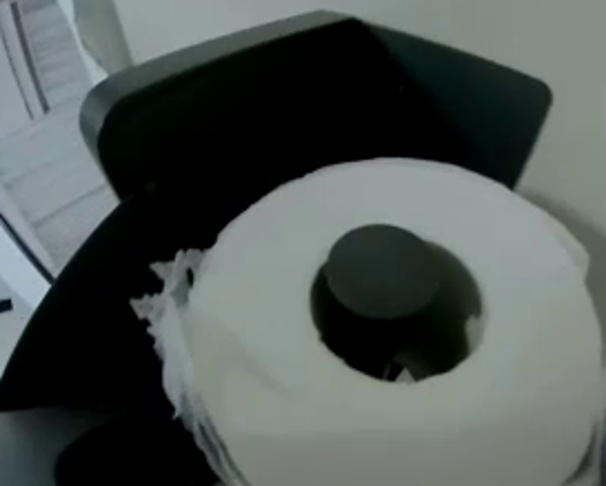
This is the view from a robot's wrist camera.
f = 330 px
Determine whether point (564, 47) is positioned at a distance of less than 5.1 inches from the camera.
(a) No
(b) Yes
(b) Yes

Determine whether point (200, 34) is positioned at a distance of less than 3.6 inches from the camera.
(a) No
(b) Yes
(a) No

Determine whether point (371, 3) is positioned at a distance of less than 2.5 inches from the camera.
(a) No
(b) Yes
(a) No

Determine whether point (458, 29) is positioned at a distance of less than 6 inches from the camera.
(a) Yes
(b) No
(a) Yes

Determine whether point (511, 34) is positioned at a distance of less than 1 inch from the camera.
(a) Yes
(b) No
(b) No

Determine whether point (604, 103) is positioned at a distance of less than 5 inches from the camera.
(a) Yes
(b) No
(a) Yes

